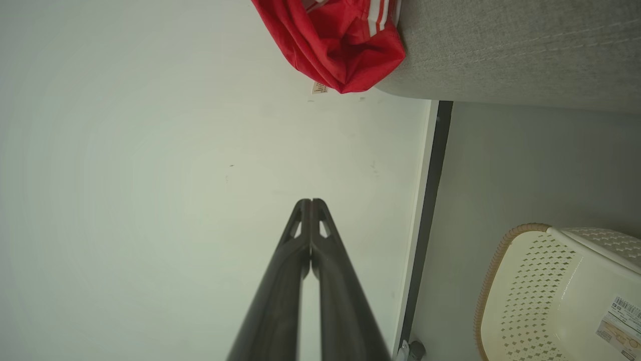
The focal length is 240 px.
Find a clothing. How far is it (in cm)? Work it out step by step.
Location: (335, 40)
Opposite edges: (278, 46), (402, 46)
Span in pixels = 402 − 278 = 124 px
True span ≈ 12.9 cm
Depth = focal length × true span ÷ span in pixels = 240 × 12.9 ÷ 124 = 25.0 cm
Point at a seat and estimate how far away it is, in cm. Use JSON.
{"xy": [516, 55], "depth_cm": 15.4}
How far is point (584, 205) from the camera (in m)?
0.37
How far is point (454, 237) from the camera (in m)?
0.69
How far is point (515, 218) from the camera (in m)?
0.50
